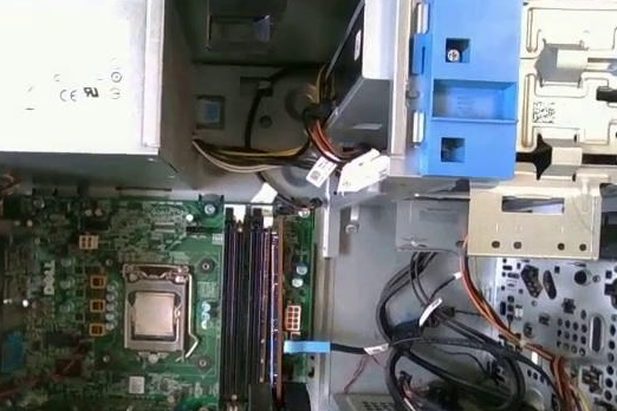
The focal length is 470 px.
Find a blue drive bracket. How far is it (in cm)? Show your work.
Position in the image: (465, 59)
Edge pixels: (415, 80), (516, 85)
Span in pixels = sqrt((516 - 415)^2 + (85 - 80)^2) = 101 px
Actual span: about 4.3 cm
Distance = focal length * actual span / span in pixels = 470 * 4.3 / 101 = 20.0 cm
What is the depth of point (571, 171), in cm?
21.0
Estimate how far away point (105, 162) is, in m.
0.243
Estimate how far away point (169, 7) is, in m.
0.224
